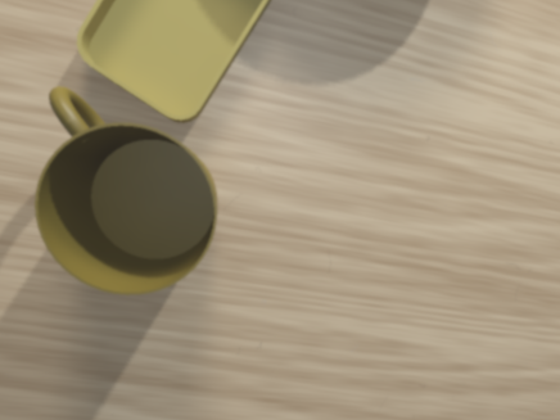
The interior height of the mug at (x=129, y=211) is 8 cm.
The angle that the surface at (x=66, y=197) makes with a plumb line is 1°.
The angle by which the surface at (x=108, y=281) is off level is 89°.
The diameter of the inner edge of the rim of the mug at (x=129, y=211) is 9 cm.
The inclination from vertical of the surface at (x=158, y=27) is 90°.
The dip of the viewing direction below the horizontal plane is 81°.
